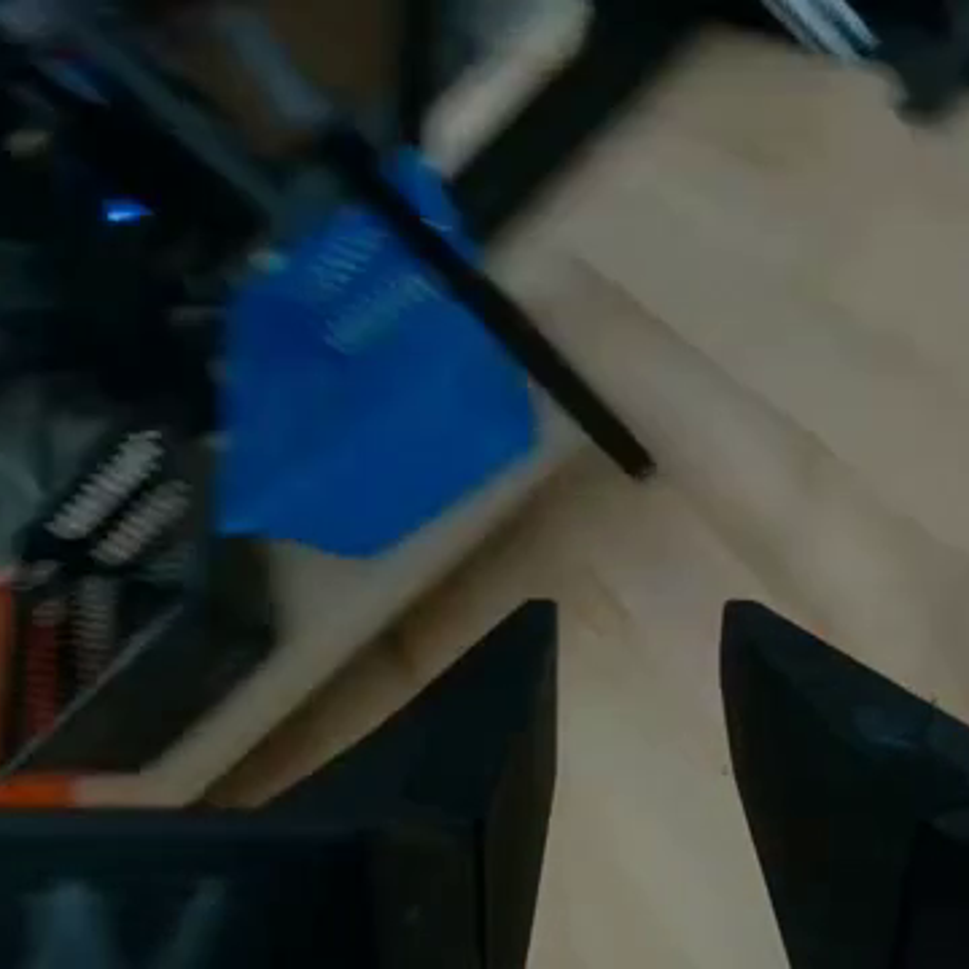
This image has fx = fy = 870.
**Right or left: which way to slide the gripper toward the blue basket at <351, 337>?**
Left

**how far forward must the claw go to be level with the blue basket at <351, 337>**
325 mm

